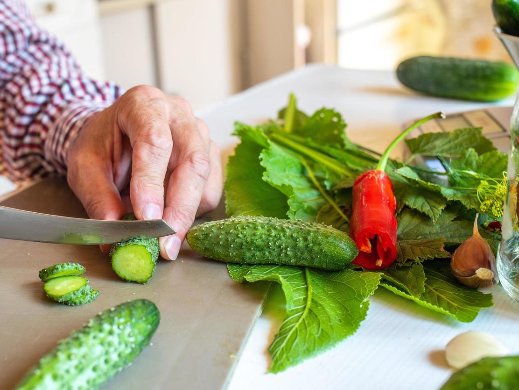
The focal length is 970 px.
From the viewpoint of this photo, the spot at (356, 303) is 0.607 m away.
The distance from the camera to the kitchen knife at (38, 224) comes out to 0.682 m.
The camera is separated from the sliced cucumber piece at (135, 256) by 0.650 m.
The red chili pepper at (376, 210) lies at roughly 0.656 m from the camera.
